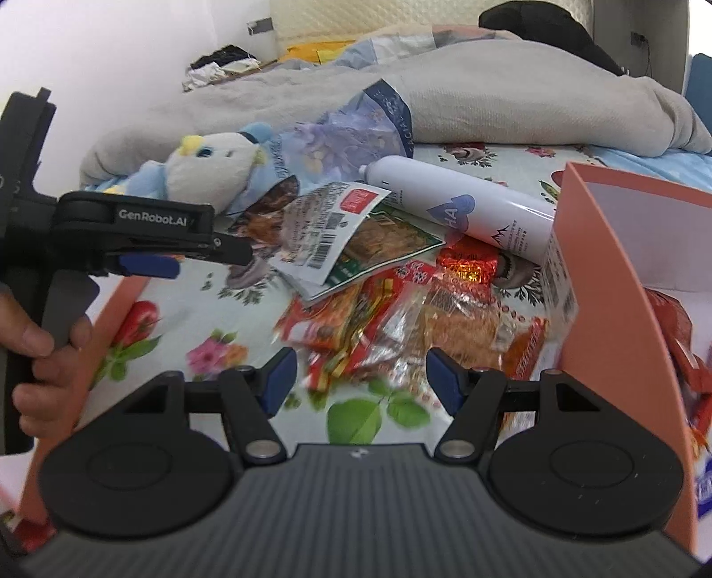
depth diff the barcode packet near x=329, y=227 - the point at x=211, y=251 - 10.7 cm
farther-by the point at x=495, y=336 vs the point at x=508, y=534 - 17.8 cm
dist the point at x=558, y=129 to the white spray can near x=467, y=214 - 33.4 cm
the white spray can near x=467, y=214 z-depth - 29.1 cm
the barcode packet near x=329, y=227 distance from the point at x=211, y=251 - 12.7 cm
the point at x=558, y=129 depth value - 44.3 cm
